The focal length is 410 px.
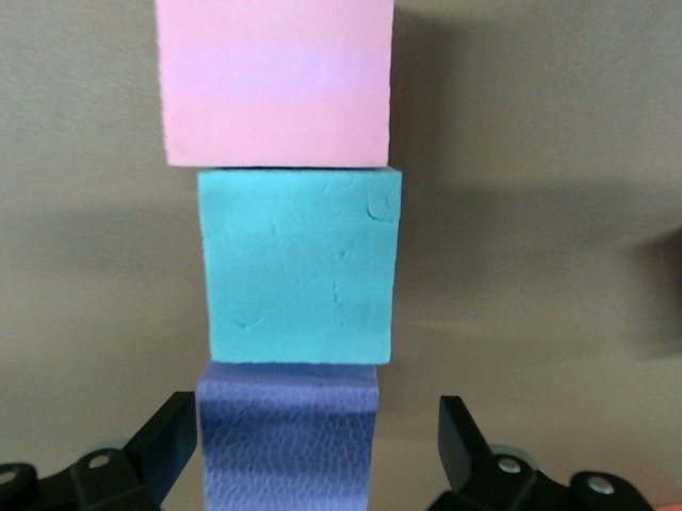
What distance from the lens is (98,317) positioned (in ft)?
0.638

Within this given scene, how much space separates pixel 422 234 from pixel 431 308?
0.116 ft

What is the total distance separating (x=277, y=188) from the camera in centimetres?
11.8

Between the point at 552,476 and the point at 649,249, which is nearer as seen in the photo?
the point at 649,249

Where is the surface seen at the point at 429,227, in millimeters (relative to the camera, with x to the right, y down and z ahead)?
(38, -14, 182)

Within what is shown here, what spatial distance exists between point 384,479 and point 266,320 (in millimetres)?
140

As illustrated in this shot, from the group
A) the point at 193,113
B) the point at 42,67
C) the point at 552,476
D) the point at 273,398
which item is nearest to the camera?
the point at 193,113

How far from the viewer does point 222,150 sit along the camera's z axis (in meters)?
0.114

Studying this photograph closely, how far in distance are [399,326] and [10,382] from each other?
19.5cm

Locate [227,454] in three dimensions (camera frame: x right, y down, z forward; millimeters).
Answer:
(-40, 67, 142)

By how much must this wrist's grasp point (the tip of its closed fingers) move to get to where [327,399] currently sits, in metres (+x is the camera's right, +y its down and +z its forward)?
(0.005, -0.016, -0.029)

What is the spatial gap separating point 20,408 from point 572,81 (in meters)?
0.300

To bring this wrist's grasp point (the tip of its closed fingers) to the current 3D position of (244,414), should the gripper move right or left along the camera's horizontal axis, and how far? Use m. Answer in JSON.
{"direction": "left", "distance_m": 0.023}

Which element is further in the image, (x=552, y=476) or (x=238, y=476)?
(x=552, y=476)

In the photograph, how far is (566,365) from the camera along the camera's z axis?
20.1 centimetres

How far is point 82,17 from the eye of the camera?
0.520 ft

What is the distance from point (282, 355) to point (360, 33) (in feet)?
0.317

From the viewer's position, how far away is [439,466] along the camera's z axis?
8.56 inches

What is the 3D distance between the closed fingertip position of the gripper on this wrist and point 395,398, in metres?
0.055

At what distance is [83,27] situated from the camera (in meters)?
0.159

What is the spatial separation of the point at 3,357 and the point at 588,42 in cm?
29.8

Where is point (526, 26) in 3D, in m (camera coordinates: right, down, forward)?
(0.071, -0.091, 0.159)

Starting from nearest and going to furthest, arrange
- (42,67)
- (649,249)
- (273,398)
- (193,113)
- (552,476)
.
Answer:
(193,113) < (273,398) < (42,67) < (649,249) < (552,476)

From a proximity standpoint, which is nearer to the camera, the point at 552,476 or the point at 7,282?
the point at 7,282

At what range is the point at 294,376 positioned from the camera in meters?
0.137

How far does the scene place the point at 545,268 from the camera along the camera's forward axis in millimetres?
188

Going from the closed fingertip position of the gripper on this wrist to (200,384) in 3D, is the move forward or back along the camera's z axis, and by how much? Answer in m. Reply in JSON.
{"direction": "back", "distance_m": 0.029}
